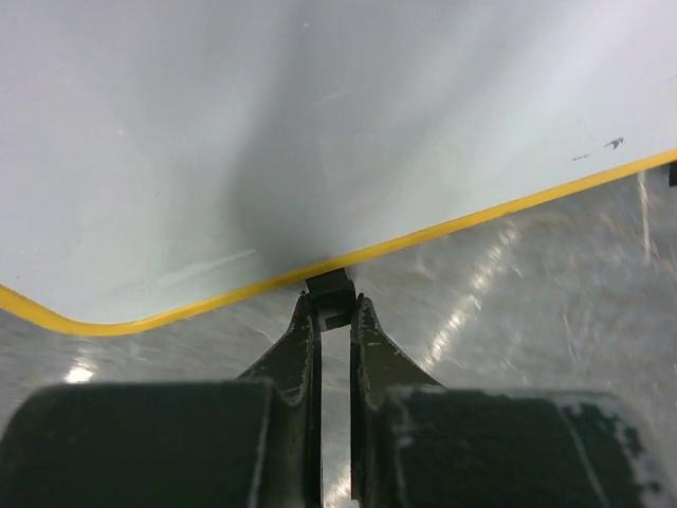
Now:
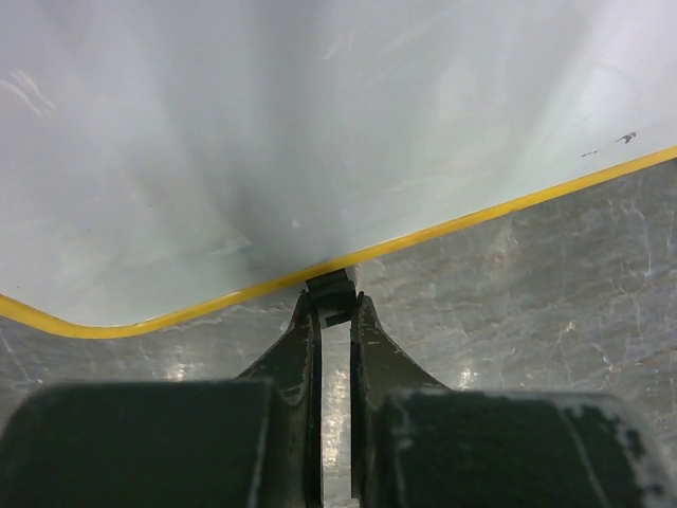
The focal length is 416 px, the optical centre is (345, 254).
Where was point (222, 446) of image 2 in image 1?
on the gripper
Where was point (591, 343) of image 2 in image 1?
out of view
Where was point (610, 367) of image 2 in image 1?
out of view
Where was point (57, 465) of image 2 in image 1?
on the gripper
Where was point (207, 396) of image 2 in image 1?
on the gripper
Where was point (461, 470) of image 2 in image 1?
on the gripper
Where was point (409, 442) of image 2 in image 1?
on the gripper
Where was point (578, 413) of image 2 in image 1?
on the gripper
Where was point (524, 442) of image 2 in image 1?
on the gripper
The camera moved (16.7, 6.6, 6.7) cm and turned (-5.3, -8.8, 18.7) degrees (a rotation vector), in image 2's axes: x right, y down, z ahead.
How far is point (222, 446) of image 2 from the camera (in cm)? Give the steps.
Same point in image 1: it moves with the camera, so can't triangulate
Depth by eye ≈ 3.2 cm
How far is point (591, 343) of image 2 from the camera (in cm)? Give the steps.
Same point in image 1: out of view, so can't triangulate
Depth by eye ≈ 19.4 cm
